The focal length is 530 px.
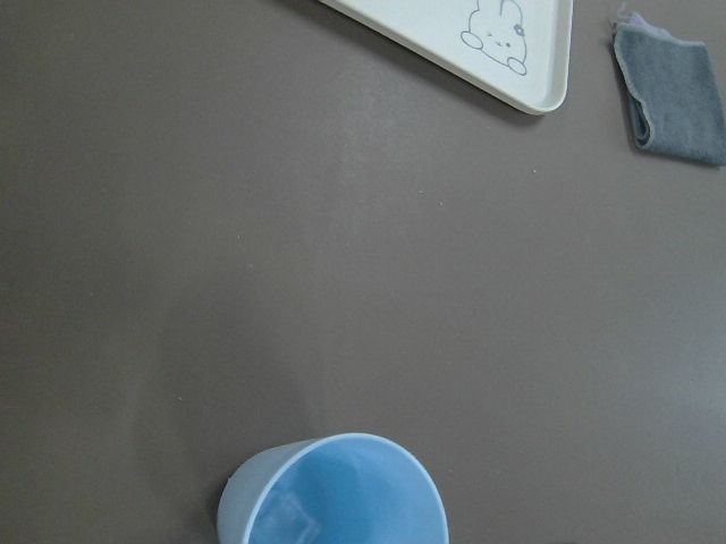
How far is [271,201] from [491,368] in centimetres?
16.2

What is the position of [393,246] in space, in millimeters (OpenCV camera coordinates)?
(17, -16, 306)

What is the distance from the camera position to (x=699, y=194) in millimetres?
454

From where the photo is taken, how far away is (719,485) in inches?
14.97

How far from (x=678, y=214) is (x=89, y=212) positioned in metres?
0.433

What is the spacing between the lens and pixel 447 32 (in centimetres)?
36.3

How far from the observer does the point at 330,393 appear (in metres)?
0.269

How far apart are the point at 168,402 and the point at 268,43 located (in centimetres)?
20.3

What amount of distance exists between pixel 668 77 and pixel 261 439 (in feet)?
1.497

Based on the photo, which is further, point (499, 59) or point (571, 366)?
point (499, 59)

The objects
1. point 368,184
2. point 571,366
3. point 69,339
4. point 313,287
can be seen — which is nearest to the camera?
point 69,339

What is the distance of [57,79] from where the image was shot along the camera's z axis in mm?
245

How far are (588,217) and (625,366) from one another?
0.109 meters

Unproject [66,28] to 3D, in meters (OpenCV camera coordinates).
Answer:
(-0.143, -0.118, 0.252)

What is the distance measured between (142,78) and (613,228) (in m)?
0.331

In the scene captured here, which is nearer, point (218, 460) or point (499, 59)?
point (218, 460)

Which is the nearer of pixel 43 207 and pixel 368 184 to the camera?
pixel 43 207

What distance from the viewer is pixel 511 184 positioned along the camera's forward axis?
35.8cm

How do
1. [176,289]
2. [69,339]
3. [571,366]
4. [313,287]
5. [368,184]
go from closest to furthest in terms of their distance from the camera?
[69,339] → [176,289] → [313,287] → [368,184] → [571,366]

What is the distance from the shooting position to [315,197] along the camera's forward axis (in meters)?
0.291

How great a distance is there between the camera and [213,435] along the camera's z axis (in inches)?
9.43

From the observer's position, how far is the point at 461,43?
0.366 meters

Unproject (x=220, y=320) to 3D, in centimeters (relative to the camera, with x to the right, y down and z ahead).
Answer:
(-6.8, 2.2, 25.3)
